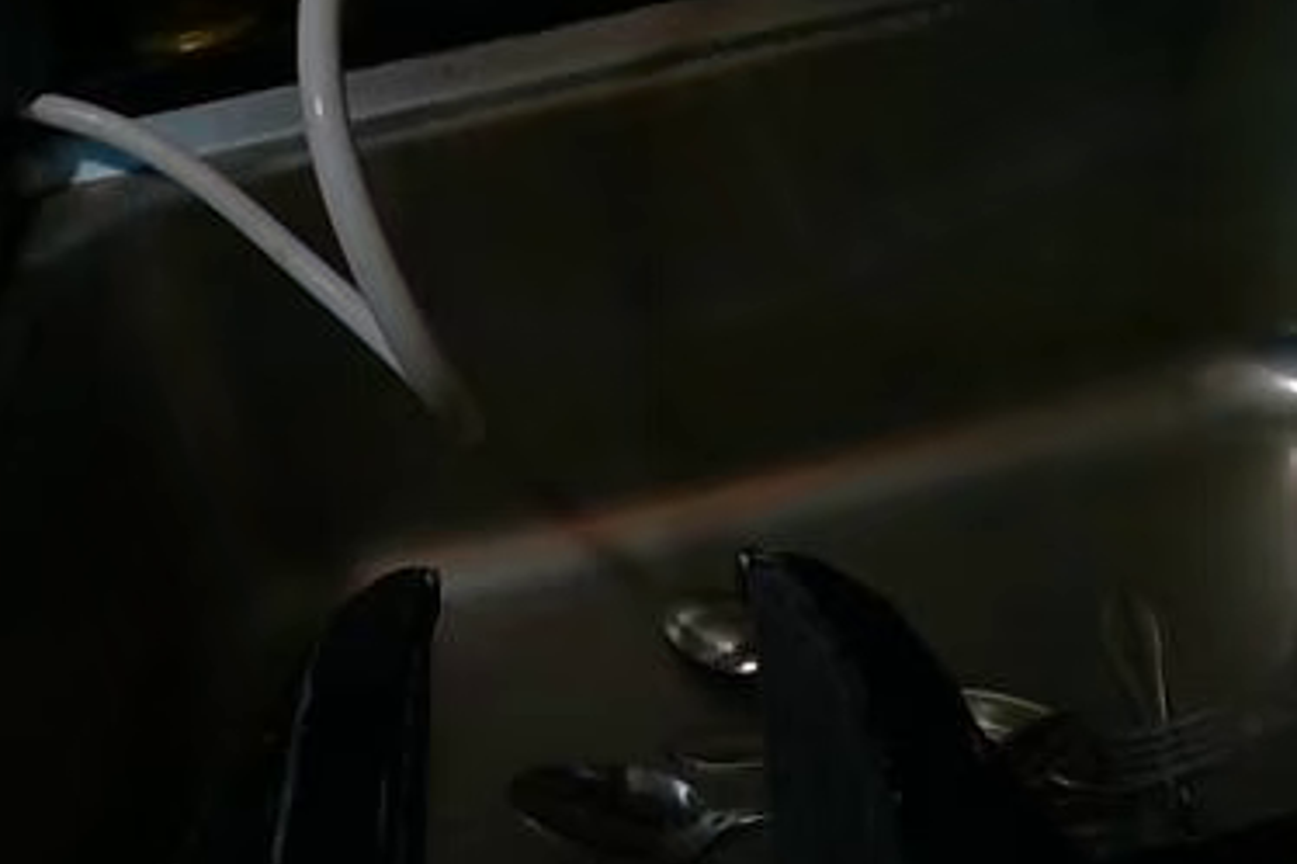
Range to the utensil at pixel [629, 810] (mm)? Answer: 467 mm
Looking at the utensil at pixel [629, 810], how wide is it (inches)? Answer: 1.3 in
